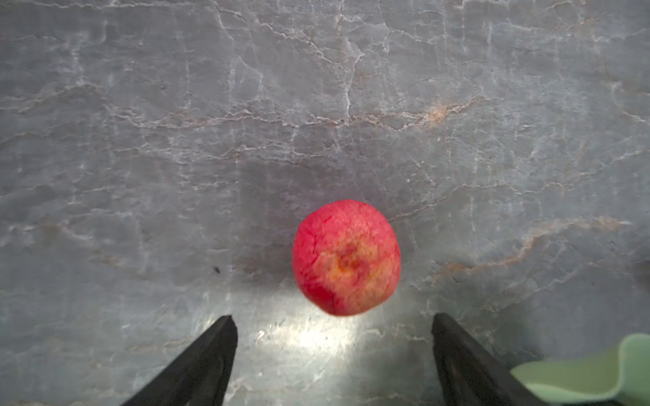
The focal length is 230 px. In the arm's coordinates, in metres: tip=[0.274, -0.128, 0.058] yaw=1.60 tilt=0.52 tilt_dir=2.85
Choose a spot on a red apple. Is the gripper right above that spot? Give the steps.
Red apple: pixel (346, 248)
Spot straight below the gripper: (321, 320)
Offset right in the image ≈ 0.009 m
Offset up in the image ≈ 0.031 m
Image right, in the arm's axes = (cos(yaw), sin(yaw)) = (cos(1.60), sin(1.60)) = (-0.029, 1.000)
Image up, in the arm's axes = (-sin(yaw), cos(yaw)) = (-1.000, -0.029)
Move = offset right × image right + offset up × image up = 0.009 × (-0.029, 1.000) + 0.031 × (-1.000, -0.029) = (-0.031, 0.008) m
New position = tip + move = (0.274, -0.128) + (-0.031, 0.008) = (0.243, -0.120) m
Length of the move = √((-0.031)² + 0.008²) = 0.032 m
Lined up (within 0.02 m)? 0.032 ≥ 0.02, so no
